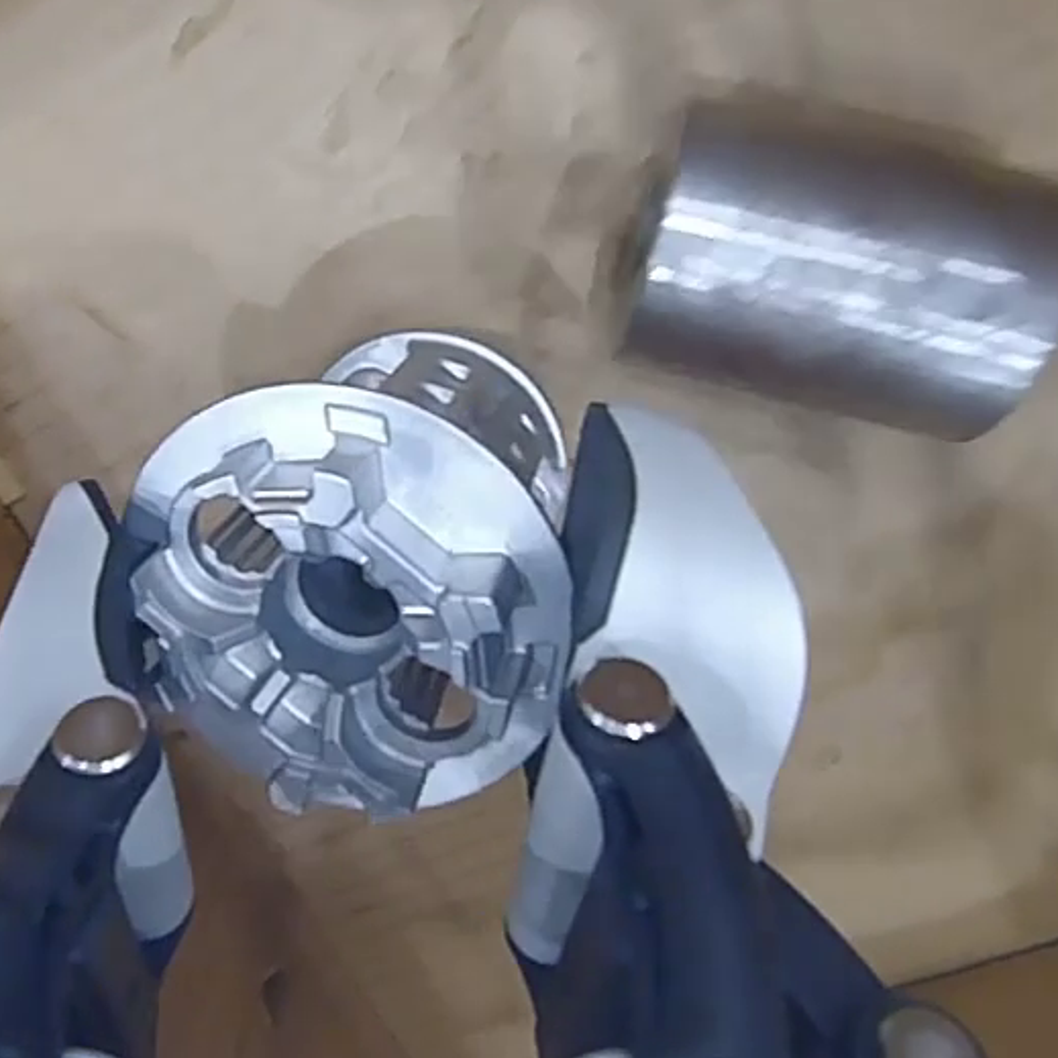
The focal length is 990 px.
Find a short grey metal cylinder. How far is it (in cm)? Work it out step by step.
Location: (832, 259)
Opposite edges: (813, 401), (885, 125)
Size in the image = √((885 − 813)² + (401 − 125)²) = 285 px
Actual size ≈ 3.9 cm
Distance = focal length × actual size ÷ size in the image = 990 × 3.9 ÷ 285 = 13.5 cm
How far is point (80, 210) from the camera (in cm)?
17.7
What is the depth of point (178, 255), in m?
0.177
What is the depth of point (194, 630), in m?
0.116
